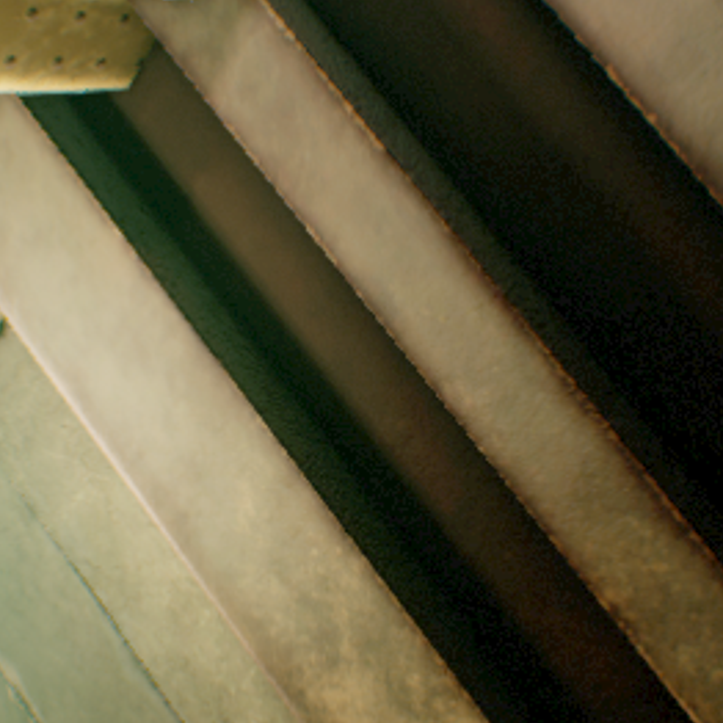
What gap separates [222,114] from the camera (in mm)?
4355

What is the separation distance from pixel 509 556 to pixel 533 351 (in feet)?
4.23

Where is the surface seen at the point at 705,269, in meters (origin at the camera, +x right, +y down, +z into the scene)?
(1.41, -0.36, 3.73)

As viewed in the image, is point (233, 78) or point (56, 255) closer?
point (233, 78)

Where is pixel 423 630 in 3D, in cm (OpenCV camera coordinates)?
(32, 142, 452)

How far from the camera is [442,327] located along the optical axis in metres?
4.01

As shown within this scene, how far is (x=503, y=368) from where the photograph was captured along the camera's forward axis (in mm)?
3901

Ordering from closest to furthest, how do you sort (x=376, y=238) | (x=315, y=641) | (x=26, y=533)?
(x=376, y=238) → (x=315, y=641) → (x=26, y=533)

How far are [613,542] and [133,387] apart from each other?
9.41 feet

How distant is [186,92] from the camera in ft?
16.1

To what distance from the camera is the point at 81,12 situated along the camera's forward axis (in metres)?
4.34

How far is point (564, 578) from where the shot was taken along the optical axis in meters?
4.41

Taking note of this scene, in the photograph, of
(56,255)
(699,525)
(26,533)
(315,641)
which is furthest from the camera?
(26,533)

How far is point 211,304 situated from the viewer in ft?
16.5

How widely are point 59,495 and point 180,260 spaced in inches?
122

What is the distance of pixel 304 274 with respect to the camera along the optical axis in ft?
15.7

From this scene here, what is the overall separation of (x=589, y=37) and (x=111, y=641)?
20.2 feet

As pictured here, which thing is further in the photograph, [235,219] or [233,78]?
[235,219]

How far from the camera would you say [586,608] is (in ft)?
14.4

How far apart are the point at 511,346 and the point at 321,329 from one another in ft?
4.28

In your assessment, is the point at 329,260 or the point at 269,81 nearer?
the point at 269,81

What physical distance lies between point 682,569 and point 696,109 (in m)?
1.83

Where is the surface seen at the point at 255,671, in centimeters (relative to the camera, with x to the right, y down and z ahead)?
(-81, 237, 650)
